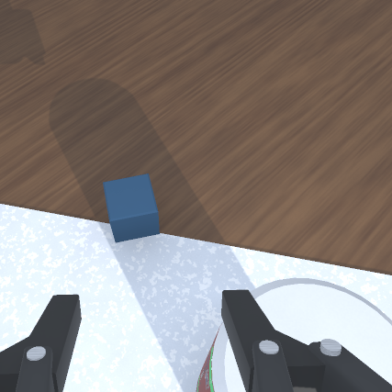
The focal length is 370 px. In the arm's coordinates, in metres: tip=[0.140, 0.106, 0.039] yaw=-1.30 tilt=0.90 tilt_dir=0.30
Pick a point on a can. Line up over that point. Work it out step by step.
Can: pixel (308, 323)
Spot straight below the gripper: (160, 369)
Offset right in the image: about 0.056 m
Offset up in the image: about -0.002 m
Image right, in the arm's axes = (cos(yaw), sin(yaw)) = (cos(-1.30), sin(-1.30)) = (0.267, -0.964)
Image up, in the arm's axes = (-sin(yaw), cos(yaw)) = (0.964, 0.267)
Move = offset right * image right + offset up * image up = 0.056 * (0.267, -0.964) + (-0.002) * (0.964, 0.267) = (0.013, -0.055) m
New position = tip + move = (0.140, 0.106) + (0.013, -0.055) = (0.153, 0.051) m
Length of the move = sqrt(0.013^2 + (-0.055)^2) = 0.057 m
Lined up before the move (within 0.02 m)? 0.057 >= 0.02, so no
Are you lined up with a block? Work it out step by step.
Block: pixel (131, 208)
Spot straight below the gripper: (160, 369)
Offset right in the image: about -0.016 m
Offset up in the image: about 0.100 m
Image right, in the arm's axes = (cos(yaw), sin(yaw)) = (cos(-1.30), sin(-1.30)) = (0.267, -0.964)
Image up, in the arm's axes = (-sin(yaw), cos(yaw)) = (0.964, 0.267)
Move = offset right * image right + offset up * image up = -0.016 * (0.267, -0.964) + 0.100 * (0.964, 0.267) = (0.092, 0.042) m
New position = tip + move = (0.140, 0.106) + (0.092, 0.042) = (0.232, 0.148) m
Length of the move = sqrt(0.092^2 + 0.042^2) = 0.101 m
Lined up (within 0.02 m)? 0.101 >= 0.02, so no
